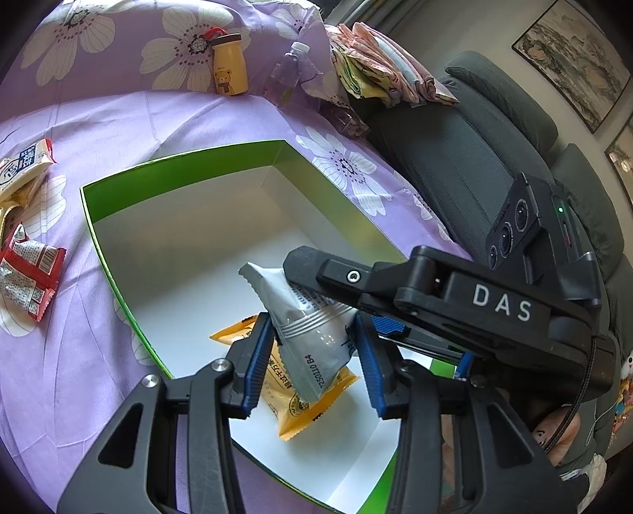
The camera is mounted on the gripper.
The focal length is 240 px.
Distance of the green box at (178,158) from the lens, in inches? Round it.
The depth is 6 in.
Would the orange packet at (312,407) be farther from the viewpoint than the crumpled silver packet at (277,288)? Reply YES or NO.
YES
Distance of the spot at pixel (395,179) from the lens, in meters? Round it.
The camera is 0.55 m from the spot at pixel (395,179).
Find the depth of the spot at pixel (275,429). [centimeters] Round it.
About 14 cm.
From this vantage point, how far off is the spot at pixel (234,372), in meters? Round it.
Maybe 0.07 m.
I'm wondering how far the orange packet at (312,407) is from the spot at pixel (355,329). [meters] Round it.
Roughly 0.08 m.
